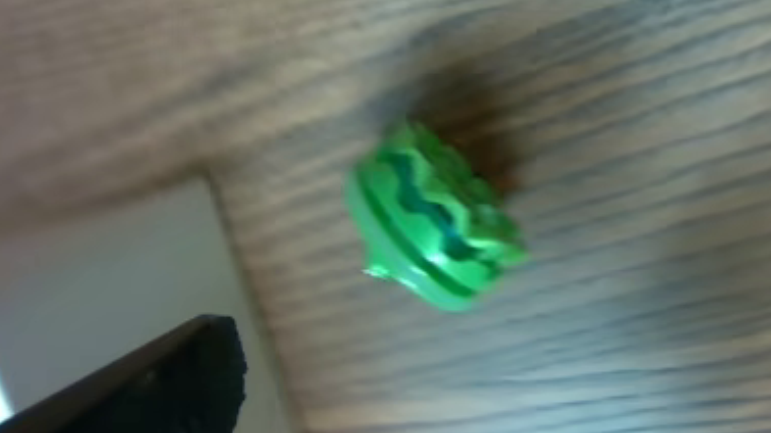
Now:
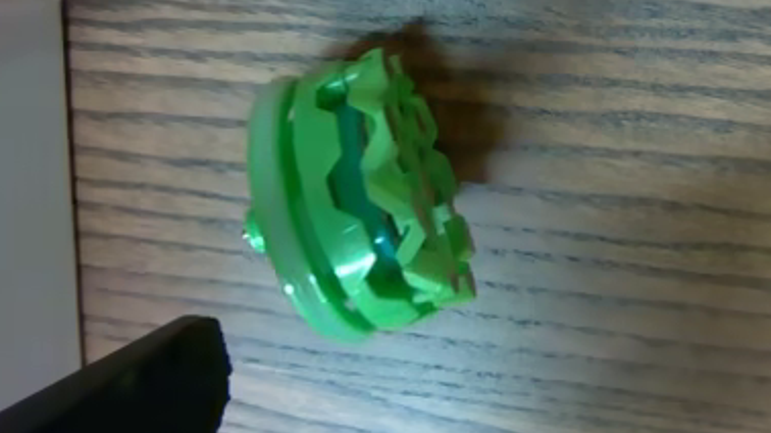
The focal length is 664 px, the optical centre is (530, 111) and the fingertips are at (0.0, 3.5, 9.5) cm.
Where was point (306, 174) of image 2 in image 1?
[387, 205]
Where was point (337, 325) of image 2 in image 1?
[447, 297]
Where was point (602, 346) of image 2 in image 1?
[652, 276]
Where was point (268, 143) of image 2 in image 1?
[356, 195]
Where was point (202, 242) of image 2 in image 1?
[350, 308]
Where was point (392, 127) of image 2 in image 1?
[428, 158]
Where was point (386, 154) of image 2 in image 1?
[428, 173]
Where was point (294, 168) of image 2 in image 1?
[377, 203]
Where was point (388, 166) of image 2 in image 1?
[431, 179]
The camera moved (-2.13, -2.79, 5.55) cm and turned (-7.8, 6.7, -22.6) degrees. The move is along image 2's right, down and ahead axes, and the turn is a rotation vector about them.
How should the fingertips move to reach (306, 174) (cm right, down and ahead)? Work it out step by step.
Match in image 1: (387, 205)
Lens distortion: small
Corrected for the turn = (387, 205) rotated by (7.8, -6.7, 22.6) degrees = (297, 39)
Disparity in y = 39 − 174 = -135 px
Pixels from centre = 39 − 111 = -72 px
Depth = (focal length × move down − pixels from centre × move ahead) ÷ disparity = (664 × (-2.79) − (-72) × 5.55) ÷ (-135) = (-1852.56 − (-399.6)) ÷ (-135) = -1452.96 ÷ (-135) = 10.8 cm
Right of the camera = (x − centre x) × depth ÷ focal length = (306 − 530) × 10.8 ÷ 664 = -3.6 cm
Down from the camera = (y − centre y) × depth ÷ focal length = (174 − 111) × 10.8 ÷ 664 = 1.0 cm
Offset = (right, down, depth) − fingertips = (-3.6, 1.0, 10.8) − (0.0, 3.5, 9.5) = (-3.6, -2.5, 1.3) cm
Between the fingers? no
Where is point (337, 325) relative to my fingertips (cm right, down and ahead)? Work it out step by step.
Match in image 1: (447, 297)
Lens distortion: small
Corrected for the turn = (447, 297) rotated by (7.8, -6.7, 22.6) degrees = (323, 147)
Disparity in y = 147 − 325 = -178 px
Pixels from centre = 147 − 111 = 36 px
Depth = (focal length × move down − pixels from centre × move ahead) ÷ disparity = (664 × (-2.79) − 36 × 5.55) ÷ (-178) = (-1852.56 − 199.8) ÷ (-178) = -2052.36 ÷ (-178) = 11.5 cm
Right of the camera = (x − centre x) × depth ÷ focal length = (337 − 530) × 11.5 ÷ 664 = -3.3 cm
Down from the camera = (y − centre y) × depth ÷ focal length = (325 − 111) × 11.5 ÷ 664 = 3.7 cm
Offset = (right, down, depth) − fingertips = (-3.3, 3.7, 11.5) − (0.0, 3.5, 9.5) = (-3.3, 0.2, 2.0) cm
Between the fingers? no
